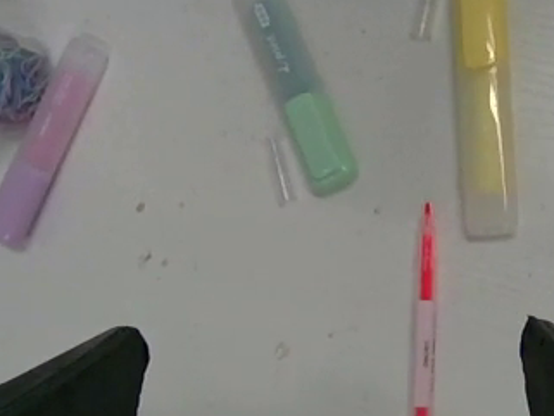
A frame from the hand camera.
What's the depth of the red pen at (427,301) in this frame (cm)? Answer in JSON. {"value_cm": 31.1}
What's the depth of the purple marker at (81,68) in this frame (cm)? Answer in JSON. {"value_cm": 36.2}
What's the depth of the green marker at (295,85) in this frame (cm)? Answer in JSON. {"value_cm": 32.4}
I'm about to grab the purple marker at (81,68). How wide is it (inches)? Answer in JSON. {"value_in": 0.9}
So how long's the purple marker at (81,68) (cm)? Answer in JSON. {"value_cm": 12.3}
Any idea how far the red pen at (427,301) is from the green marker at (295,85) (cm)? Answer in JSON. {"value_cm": 11.9}
